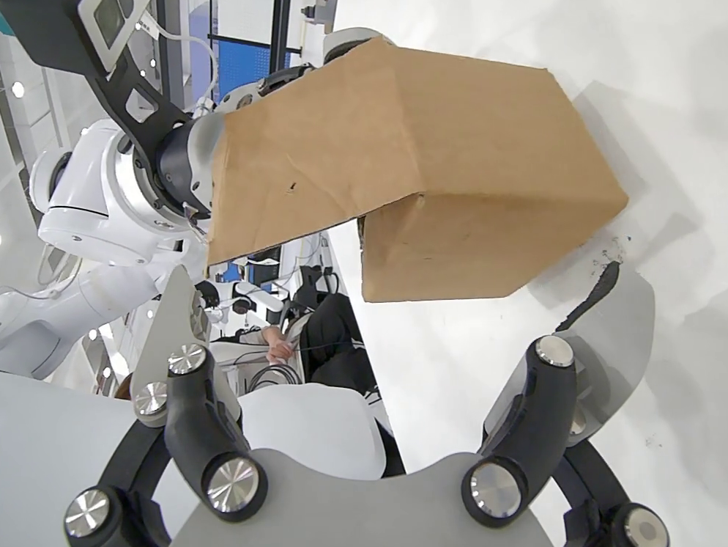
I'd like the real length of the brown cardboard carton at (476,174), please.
156 mm
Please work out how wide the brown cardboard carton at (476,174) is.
106 mm
